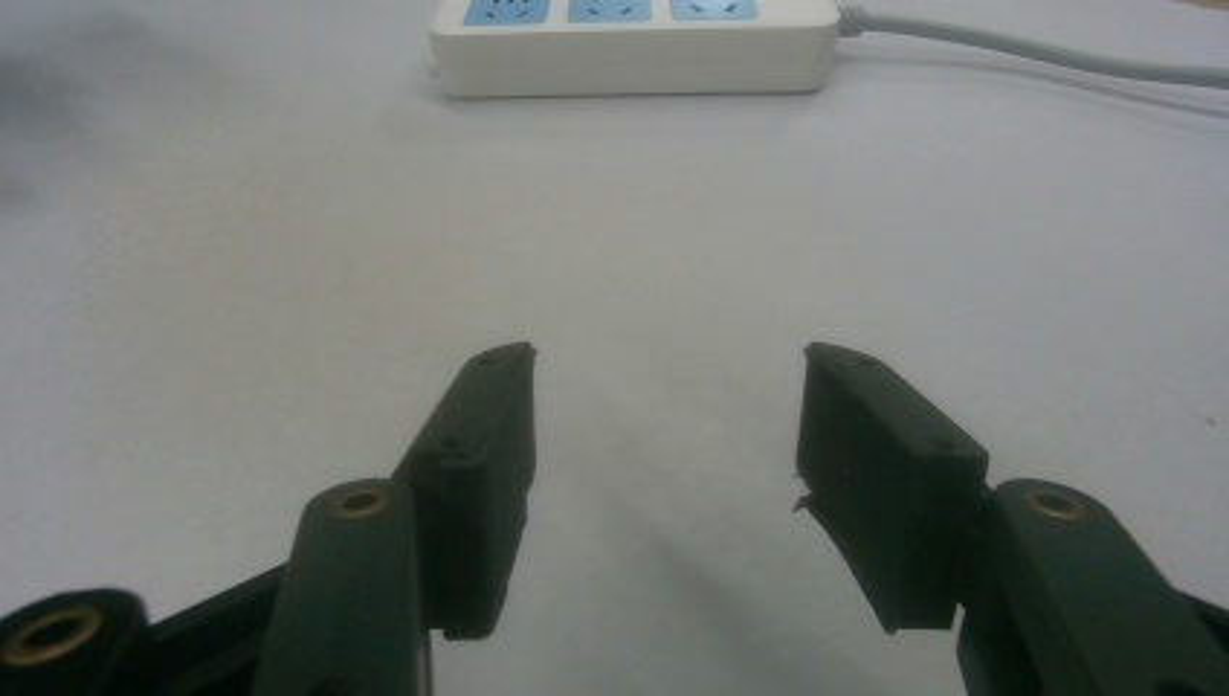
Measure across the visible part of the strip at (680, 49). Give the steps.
Real size ≈ 16.1 cm
Opposite edges: (433, 49), (833, 49)
Size in the image = 833 - 433 = 400 px
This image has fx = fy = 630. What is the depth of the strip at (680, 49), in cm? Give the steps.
Depth = focal length · real size / size in the image = 630 · 16.1 / 400 = 25.4 cm
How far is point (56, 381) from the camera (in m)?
0.177
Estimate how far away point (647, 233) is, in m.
0.212
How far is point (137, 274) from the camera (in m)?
0.205
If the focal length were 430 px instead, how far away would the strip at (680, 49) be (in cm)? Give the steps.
Depth = focal length · real size / size in the image = 430 · 16.1 / 400 = 17.3 cm
